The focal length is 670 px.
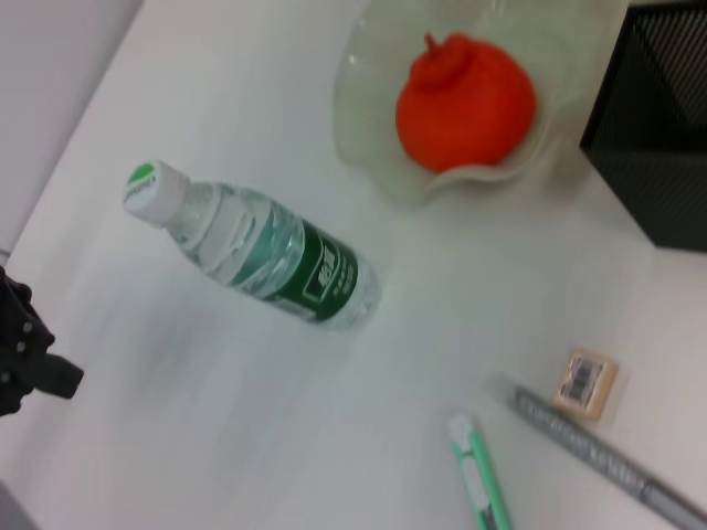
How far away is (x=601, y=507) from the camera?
32.4cm

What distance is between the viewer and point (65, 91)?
87.1 cm

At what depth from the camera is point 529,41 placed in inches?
18.11

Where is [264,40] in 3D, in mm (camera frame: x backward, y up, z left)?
(-676, 228, 97)

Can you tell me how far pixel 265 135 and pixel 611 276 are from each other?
1.172 ft

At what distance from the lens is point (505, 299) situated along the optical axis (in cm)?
39.7

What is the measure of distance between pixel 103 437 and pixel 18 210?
40.1 centimetres

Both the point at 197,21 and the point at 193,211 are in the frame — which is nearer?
the point at 193,211

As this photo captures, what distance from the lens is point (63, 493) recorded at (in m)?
0.597

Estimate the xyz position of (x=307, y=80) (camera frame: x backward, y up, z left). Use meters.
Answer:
(-0.606, 0.169, 0.048)

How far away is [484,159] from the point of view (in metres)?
0.413

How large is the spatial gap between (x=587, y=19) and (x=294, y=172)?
254 millimetres

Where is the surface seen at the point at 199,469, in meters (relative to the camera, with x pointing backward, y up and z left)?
(-0.502, -0.151, 0.120)

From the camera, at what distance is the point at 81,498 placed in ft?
1.900

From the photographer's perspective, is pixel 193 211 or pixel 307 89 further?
pixel 307 89

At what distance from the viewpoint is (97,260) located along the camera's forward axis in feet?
2.336

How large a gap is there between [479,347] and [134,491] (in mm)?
319

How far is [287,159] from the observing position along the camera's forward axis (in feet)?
1.901

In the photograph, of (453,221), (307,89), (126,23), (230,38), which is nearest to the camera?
(453,221)

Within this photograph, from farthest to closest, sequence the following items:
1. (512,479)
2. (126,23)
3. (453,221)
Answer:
(126,23), (453,221), (512,479)

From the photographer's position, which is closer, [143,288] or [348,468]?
[348,468]

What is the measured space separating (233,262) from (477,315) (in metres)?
0.149

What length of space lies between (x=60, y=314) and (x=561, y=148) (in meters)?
0.551
